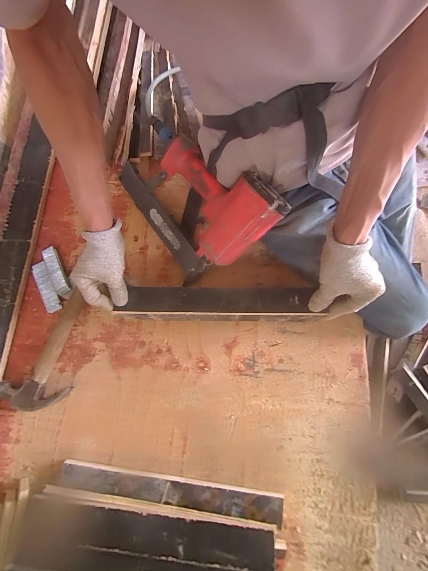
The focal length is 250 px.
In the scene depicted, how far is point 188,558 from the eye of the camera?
13.60 inches

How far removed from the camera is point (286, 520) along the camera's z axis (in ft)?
1.301

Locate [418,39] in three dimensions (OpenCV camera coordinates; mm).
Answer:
(207, -249, 249)

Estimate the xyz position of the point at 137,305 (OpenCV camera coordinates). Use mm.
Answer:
(-136, 36, 435)

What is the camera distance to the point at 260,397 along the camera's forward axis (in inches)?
17.67

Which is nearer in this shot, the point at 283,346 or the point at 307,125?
the point at 307,125

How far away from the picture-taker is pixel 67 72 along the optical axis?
1.014ft

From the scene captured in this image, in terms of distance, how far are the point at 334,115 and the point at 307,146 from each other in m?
0.047

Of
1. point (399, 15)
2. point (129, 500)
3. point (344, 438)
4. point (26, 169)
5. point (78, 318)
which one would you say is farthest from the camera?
point (26, 169)

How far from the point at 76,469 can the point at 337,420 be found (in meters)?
0.458

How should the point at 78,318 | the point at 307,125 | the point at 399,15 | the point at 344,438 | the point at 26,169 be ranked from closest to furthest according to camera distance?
the point at 399,15
the point at 307,125
the point at 344,438
the point at 78,318
the point at 26,169

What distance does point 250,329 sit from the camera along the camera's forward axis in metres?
0.479

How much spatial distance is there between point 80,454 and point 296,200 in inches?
22.60

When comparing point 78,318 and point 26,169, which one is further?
point 26,169

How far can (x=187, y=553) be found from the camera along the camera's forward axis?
348mm

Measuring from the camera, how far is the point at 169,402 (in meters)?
0.449

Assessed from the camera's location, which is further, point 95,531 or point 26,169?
point 26,169

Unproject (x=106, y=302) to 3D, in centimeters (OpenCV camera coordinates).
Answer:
(-18.6, 2.9, 42.7)

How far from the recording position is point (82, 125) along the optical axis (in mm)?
334

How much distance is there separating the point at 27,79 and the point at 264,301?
0.438 metres

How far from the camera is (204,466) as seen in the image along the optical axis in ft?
1.381

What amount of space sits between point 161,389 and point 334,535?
36.2 centimetres

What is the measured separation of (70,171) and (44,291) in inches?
10.78
